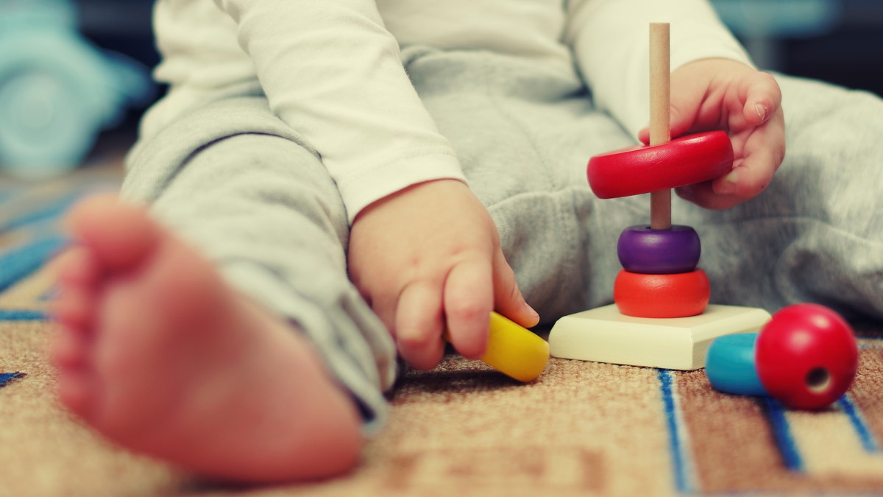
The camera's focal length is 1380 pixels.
From where the camera sits, does the point at (x=332, y=332) lie nearer than the wooden toy piece at (x=648, y=336)? Yes.
Range to the red wooden ring at (x=661, y=164), in cm? 61.5cm.
I'd like the distance from the camera to the wooden dowel peg. In cm, please. 64.1cm.
